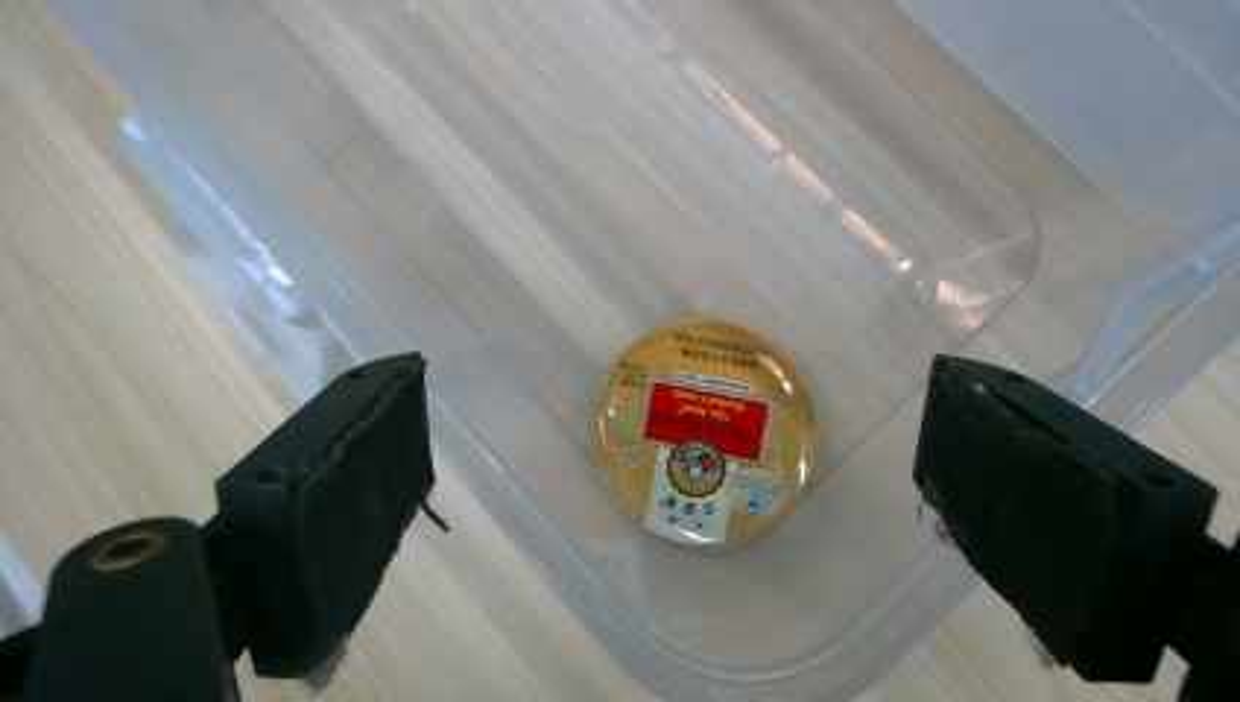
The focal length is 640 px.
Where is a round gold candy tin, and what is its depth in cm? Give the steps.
Position in the image: (703, 431)
Edges: (695, 542), (715, 323)
Apparent span = √((715 − 695)² + (542 − 323)²) = 220 px
Actual span ≈ 6.7 cm
Depth = focal length × actual span / apparent span = 640 × 6.7 / 220 = 19.5 cm
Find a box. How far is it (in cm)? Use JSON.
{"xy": [489, 182], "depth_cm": 23.7}
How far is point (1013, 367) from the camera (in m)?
0.22
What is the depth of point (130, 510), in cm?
23.4
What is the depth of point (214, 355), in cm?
23.8
